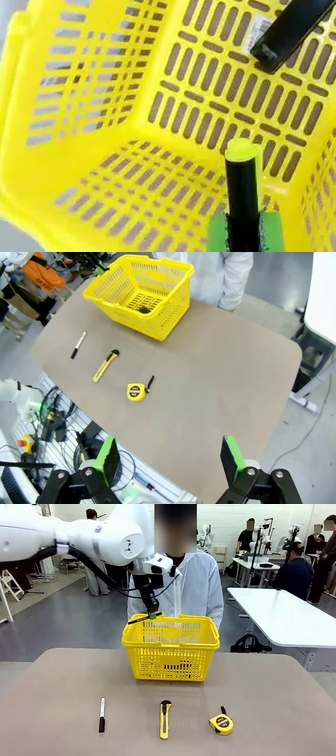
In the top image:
- Taking pixel [271, 247] as the reference, how far behind it is the basket seen at [108, 51] in depth? (in meters) Leave out the unit.
= 0.214
- Next, the distance between pixel [56, 177] and pixel [196, 148]. (in meters) Leave out the unit.
= 0.157
- distance from camera to pixel [58, 114]? (in meters) Leave out the unit.
= 0.314
- If I'm looking through this camera, how far away is pixel [318, 43]? (in meters) Leave out the unit.
= 0.364
- i need the depth for pixel [196, 148]
(in meters) Leave out the unit.
= 0.418
- From the camera's viewpoint, is the pen seen at [241, 181] closer in than pixel [34, 104]? True or false?
= True.
- Less than 0.7 meters between the lens and pixel [56, 177]? True or false?
= True.
- Q: distance between the basket seen at [108, 51] and the pen seen at [241, 181]? (in meters) Leave out the unit.
= 0.230
